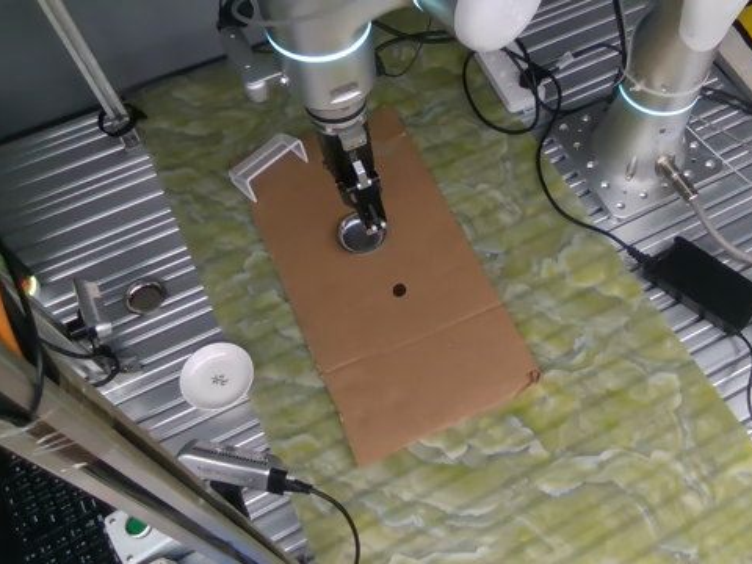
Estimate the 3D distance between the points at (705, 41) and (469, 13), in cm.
47.4
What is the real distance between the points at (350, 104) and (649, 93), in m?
0.504
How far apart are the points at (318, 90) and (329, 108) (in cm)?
2.9
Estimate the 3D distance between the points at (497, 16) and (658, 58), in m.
0.447
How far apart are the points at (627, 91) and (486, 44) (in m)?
0.500
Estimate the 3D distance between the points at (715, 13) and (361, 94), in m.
0.473
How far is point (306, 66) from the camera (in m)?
0.711
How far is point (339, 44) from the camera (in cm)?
68.1
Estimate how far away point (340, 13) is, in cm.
65.2
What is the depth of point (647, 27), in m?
0.994
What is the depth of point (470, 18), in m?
0.625
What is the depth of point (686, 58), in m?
0.990
